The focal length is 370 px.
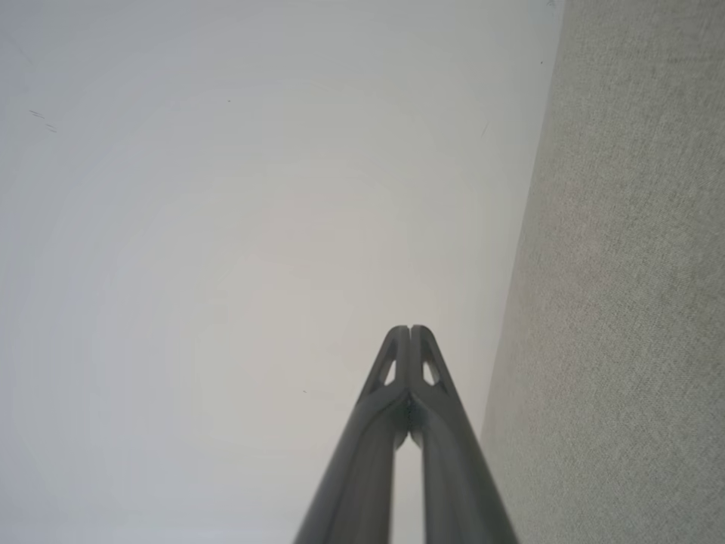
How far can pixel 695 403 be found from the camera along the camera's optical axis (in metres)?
0.14

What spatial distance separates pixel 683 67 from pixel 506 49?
349 mm

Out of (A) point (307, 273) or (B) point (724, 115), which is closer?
(B) point (724, 115)

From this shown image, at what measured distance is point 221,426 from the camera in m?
0.66

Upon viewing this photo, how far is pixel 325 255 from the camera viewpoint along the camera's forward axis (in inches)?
21.23

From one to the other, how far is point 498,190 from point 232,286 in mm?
397

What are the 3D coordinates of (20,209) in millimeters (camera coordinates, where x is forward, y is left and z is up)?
(510, 433, 79)

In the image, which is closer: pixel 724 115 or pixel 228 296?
pixel 724 115

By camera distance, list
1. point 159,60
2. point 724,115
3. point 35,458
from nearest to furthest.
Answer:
point 724,115 < point 159,60 < point 35,458

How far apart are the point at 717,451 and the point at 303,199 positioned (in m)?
0.47

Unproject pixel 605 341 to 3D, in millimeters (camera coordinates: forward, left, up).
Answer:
(203, -140, -40)

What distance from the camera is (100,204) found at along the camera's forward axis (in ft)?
1.66

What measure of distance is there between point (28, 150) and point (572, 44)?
1.963ft

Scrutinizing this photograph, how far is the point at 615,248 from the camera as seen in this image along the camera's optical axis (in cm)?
19.3

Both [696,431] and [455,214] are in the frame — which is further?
[455,214]

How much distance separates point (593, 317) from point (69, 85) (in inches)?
22.88

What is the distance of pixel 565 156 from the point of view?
10.37 inches

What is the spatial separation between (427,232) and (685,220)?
384 mm

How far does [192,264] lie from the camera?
21.32 inches

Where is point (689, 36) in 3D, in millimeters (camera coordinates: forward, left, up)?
(140, -138, 101)

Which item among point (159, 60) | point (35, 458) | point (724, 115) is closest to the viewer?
point (724, 115)

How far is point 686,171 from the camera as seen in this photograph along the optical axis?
0.14m

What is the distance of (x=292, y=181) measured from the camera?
501mm
